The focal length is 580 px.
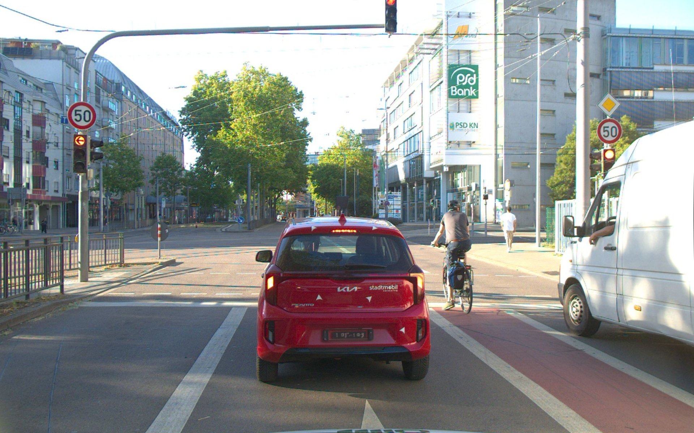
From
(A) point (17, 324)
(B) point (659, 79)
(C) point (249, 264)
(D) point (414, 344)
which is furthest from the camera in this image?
(B) point (659, 79)

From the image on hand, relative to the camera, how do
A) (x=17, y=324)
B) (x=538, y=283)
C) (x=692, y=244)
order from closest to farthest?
(x=692, y=244), (x=17, y=324), (x=538, y=283)

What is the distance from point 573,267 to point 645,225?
6.00 feet

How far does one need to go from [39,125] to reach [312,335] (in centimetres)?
7276

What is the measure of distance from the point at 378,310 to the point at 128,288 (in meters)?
8.42

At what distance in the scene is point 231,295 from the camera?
36.3ft

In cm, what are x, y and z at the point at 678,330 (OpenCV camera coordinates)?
(327, 112, 586)

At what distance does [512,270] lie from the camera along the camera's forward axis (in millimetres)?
17430

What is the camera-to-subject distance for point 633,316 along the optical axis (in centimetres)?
662

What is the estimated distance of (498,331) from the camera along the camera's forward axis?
7952 mm

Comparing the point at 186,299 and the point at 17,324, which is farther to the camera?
the point at 186,299

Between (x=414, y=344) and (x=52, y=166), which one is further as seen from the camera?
(x=52, y=166)

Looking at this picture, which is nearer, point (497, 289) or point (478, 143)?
point (497, 289)

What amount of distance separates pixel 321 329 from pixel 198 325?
12.5 ft

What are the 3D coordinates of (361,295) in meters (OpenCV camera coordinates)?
(0.08, 0.69, 5.08)

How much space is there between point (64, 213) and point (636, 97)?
7139 centimetres

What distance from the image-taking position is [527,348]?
271 inches

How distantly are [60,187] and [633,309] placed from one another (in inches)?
3159

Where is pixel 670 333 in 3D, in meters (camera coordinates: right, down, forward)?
(3.29, 1.19, 6.04)

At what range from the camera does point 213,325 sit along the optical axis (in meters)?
8.12

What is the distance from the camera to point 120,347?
6753 millimetres

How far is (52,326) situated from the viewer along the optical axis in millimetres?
7902

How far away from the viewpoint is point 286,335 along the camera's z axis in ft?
16.4
